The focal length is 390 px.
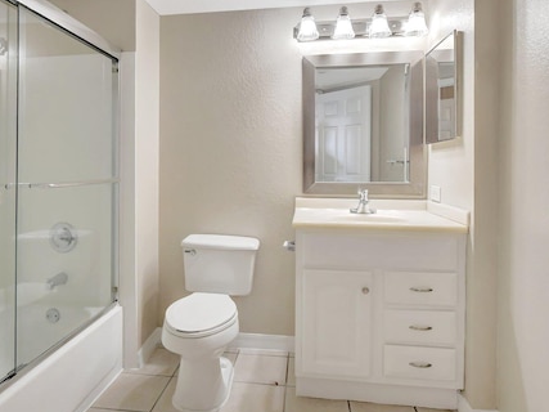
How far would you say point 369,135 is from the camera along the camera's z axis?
7.78 ft

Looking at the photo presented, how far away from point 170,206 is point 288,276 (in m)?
0.87

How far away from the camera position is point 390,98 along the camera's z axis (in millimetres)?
2358

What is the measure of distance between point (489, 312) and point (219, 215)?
4.86ft

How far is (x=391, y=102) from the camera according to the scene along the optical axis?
2364 mm

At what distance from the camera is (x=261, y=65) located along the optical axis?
7.68 feet

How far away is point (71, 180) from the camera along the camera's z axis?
6.00ft

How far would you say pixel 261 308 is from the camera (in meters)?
2.47

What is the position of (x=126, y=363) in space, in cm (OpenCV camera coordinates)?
(-84, 88, 216)

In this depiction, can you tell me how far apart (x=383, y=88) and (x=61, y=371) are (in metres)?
2.22

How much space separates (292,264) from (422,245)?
0.85 m

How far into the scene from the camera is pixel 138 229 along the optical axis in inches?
84.5

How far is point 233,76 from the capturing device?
235cm

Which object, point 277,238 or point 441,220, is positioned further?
point 277,238

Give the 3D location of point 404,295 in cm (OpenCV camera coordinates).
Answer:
(59, 41, 186)

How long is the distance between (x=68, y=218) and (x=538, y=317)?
2038 mm

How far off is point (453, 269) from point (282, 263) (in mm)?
970

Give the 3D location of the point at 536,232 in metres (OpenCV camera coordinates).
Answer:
(0.94, 0.09, 1.48)

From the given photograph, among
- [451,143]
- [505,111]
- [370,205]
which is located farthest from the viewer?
[370,205]

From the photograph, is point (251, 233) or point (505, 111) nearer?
point (505, 111)

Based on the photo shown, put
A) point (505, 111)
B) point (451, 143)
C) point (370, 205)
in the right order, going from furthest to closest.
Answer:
point (370, 205) > point (451, 143) > point (505, 111)

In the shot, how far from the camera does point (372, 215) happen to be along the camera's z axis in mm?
2187
